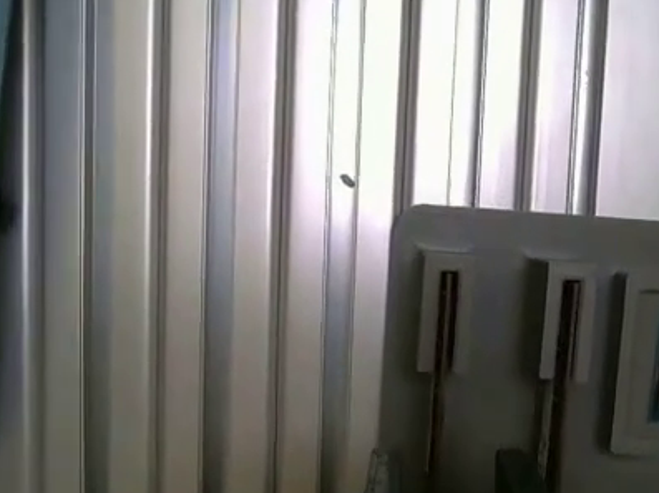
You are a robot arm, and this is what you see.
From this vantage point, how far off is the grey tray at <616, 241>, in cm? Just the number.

20.4

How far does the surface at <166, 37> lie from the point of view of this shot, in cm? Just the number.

22.1

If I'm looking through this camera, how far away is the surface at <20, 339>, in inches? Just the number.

8.9

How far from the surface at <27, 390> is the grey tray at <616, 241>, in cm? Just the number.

20.0

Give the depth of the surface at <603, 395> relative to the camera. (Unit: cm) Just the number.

20.3

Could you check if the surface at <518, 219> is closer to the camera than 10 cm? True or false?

false

